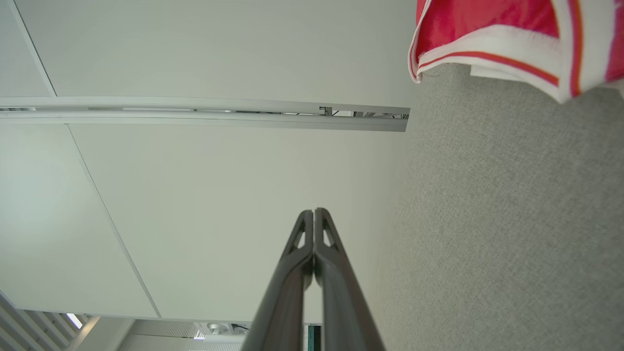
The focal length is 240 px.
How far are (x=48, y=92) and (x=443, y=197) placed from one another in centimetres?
93.1

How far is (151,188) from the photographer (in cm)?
74.0

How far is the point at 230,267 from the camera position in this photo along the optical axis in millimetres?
899

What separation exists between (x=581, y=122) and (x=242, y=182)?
2.337 ft

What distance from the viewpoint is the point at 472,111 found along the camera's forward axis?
21.0 centimetres

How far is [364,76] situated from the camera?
0.603 meters

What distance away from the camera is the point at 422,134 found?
31.5 cm

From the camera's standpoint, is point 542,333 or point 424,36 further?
point 424,36

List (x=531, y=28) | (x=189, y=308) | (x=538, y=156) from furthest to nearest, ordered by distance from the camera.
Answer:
(x=189, y=308) > (x=538, y=156) > (x=531, y=28)

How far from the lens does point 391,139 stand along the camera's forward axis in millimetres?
673

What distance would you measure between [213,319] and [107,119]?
2.929 feet

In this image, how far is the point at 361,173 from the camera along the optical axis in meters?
0.723

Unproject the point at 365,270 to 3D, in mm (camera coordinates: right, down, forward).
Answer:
(206, 362, 902)

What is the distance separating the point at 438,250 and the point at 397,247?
144mm

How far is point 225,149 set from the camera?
686 mm

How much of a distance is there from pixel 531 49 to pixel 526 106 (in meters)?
0.050

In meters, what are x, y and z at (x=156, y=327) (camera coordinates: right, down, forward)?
(-1.383, 1.379, 2.095)

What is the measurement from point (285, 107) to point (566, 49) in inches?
23.24

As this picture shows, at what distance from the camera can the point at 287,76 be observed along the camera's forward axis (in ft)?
1.991

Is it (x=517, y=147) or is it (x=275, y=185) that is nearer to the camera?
(x=517, y=147)

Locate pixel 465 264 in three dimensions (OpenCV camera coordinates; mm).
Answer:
(136, 80, 209)

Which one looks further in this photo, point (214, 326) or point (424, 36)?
point (214, 326)

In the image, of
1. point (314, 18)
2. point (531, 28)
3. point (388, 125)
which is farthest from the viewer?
point (388, 125)
